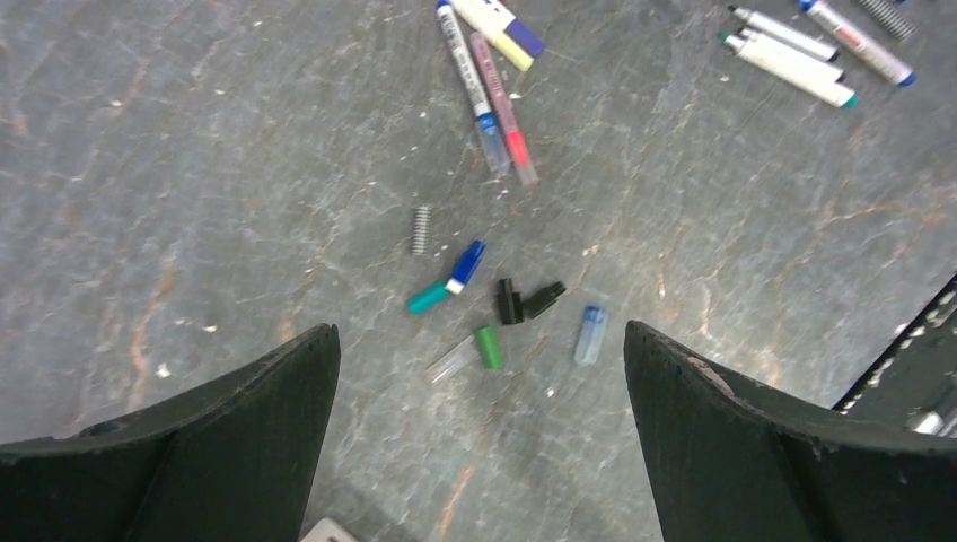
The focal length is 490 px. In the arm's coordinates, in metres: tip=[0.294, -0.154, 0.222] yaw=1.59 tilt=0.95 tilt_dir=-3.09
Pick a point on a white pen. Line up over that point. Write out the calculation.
White pen: pixel (849, 34)
Going straight down, the gripper lands at: (493, 315)
Offset right in the picture ≈ 0.264 m
Offset up in the picture ≈ 0.206 m
Picture right, in the arm's axes = (cos(yaw), sin(yaw)) = (cos(1.59), sin(1.59)) = (-0.019, 1.000)
Picture up, in the arm's axes = (-sin(yaw), cos(yaw)) = (-1.000, -0.019)
Move = offset right × picture right + offset up × picture up = 0.264 × (-0.019, 1.000) + 0.206 × (-1.000, -0.019) = (-0.211, 0.260) m
Goal = tip + move = (0.294, -0.154) + (-0.211, 0.260) = (0.083, 0.106) m
Distance to move = √((-0.211)² + 0.260²) = 0.335 m
Lined up before moving (within 0.02 m)? 0.335 ≥ 0.02, so no
